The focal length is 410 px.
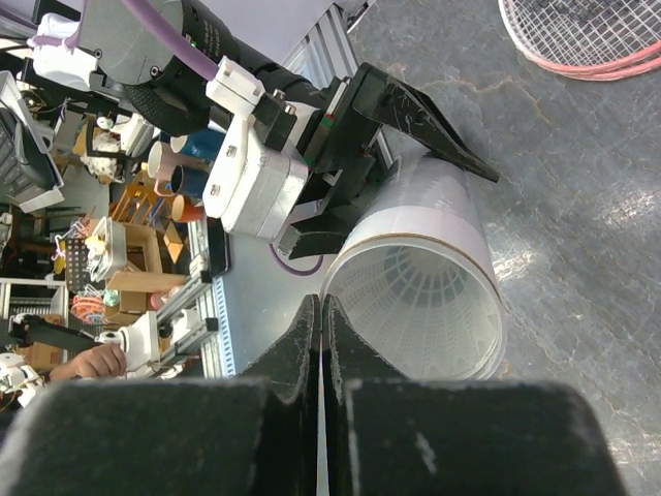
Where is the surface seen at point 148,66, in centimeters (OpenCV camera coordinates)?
(-8.7, -8.7, 19.2)

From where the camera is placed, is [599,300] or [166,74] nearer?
[166,74]

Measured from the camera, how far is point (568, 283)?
0.39m

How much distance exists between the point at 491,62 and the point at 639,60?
15.2cm

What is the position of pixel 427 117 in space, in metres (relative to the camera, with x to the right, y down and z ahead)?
(0.056, -0.074, 0.227)

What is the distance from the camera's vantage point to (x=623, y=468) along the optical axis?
339mm

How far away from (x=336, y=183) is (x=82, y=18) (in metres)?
0.16

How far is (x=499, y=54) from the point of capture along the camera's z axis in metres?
0.47

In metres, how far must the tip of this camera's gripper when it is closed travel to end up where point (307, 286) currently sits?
0.51

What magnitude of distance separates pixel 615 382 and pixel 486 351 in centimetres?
28.9

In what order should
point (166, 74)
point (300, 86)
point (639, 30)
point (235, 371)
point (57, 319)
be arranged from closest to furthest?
1. point (166, 74)
2. point (300, 86)
3. point (639, 30)
4. point (235, 371)
5. point (57, 319)

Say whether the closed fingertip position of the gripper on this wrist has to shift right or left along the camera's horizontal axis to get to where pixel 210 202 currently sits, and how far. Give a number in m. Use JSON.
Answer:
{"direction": "left", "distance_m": 0.053}

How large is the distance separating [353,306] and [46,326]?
1061 mm

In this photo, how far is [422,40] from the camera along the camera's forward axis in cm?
54.8

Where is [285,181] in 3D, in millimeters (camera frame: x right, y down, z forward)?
(-18, -29, 171)

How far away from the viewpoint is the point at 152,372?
982 mm

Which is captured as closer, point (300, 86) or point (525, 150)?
point (300, 86)

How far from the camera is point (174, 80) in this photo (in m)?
0.20

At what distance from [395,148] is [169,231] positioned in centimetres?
249.3

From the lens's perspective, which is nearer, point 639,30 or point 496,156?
point 639,30

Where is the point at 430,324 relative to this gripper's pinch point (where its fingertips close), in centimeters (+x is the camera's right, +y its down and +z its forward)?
(4.6, 1.2, 2.5)

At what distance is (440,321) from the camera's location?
0.17 metres

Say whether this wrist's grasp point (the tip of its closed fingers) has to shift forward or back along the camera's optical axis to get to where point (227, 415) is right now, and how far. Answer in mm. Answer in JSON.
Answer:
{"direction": "back", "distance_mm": 117}

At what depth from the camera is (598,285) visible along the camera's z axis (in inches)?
14.47

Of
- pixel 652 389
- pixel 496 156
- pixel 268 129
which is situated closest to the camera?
pixel 268 129

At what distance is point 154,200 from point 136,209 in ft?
0.51

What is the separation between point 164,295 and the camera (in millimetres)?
2765
